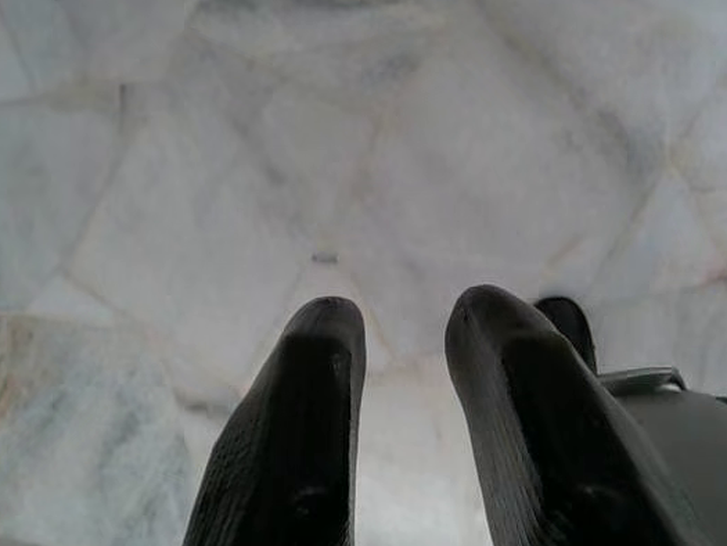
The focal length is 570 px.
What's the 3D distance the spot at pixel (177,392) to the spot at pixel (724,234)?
Approx. 70.1 centimeters.
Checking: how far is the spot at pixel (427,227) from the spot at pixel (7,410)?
Approx. 67.6 centimeters.
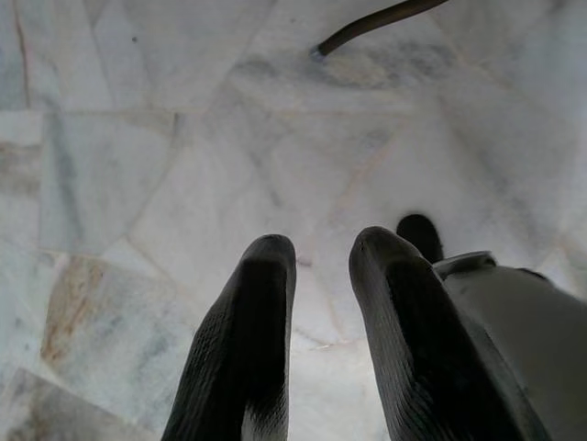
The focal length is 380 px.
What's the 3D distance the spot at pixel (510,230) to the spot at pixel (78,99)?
Approx. 92.6 centimeters.
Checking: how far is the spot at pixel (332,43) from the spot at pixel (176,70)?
Approx. 34.8 centimeters.
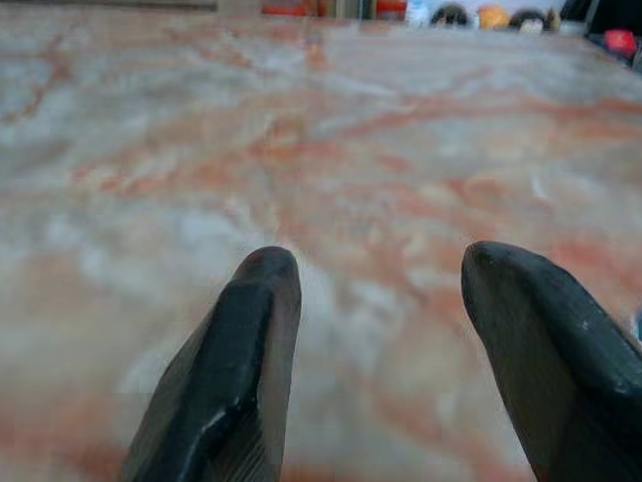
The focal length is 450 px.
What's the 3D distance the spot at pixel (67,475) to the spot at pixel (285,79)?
Approx. 40.1 centimeters.
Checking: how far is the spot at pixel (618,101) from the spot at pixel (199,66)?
Approx. 43.3 centimeters.
